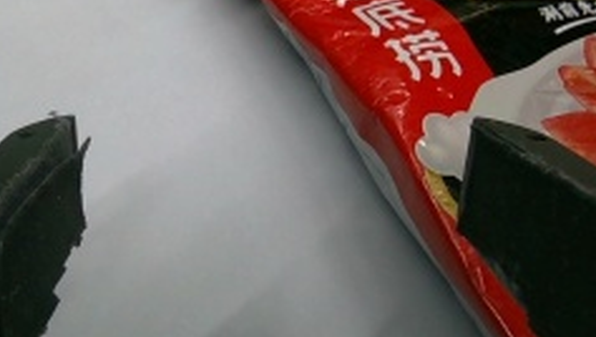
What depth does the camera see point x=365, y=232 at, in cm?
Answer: ~15.8 cm.
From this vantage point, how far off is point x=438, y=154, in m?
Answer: ~0.133 m.
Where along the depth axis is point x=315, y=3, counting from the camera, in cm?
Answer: ~16.8 cm.
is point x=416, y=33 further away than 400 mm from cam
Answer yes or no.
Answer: No.
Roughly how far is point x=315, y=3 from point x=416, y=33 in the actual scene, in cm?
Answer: ~3.2 cm.
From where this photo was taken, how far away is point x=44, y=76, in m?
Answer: ~0.186 m.
